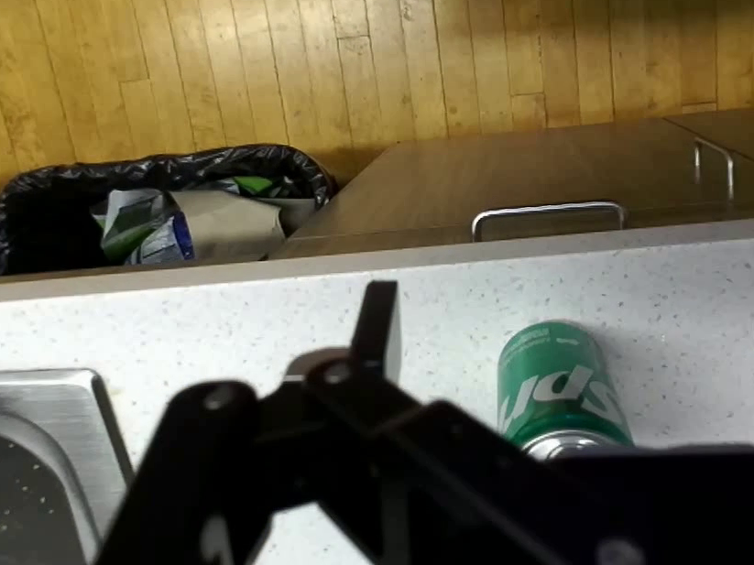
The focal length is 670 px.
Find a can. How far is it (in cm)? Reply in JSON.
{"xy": [560, 415], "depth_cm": 26.5}
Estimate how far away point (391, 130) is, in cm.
121.2
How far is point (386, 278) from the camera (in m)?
0.35
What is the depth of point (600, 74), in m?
1.14
